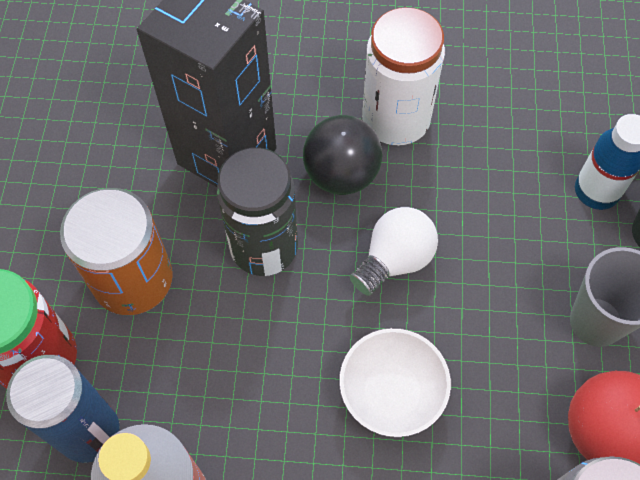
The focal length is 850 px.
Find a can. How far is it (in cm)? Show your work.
Position in the image: (117, 250)
Edge pixels: (81, 276), (156, 227)
Apparent size = √((156 - 81)² + (276 - 227)²) = 90 px
Physical size ≈ 7.4 cm
Depth = focal length · physical size / apparent size = 850 · 7.4 / 90 = 69.9 cm
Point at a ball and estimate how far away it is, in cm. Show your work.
Position in the image: (342, 154)
Edge pixels: (314, 127), (369, 182)
Apparent size = √((369 - 314)² + (182 - 127)²) = 78 px
Physical size ≈ 7.1 cm
Depth = focal length · physical size / apparent size = 850 · 7.1 / 78 = 77.4 cm
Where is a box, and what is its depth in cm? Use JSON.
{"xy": [210, 79], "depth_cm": 64.7}
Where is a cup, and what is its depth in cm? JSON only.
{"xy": [612, 295], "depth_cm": 75.5}
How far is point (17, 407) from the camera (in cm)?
59.4
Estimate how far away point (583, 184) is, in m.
0.796
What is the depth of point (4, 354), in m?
0.640
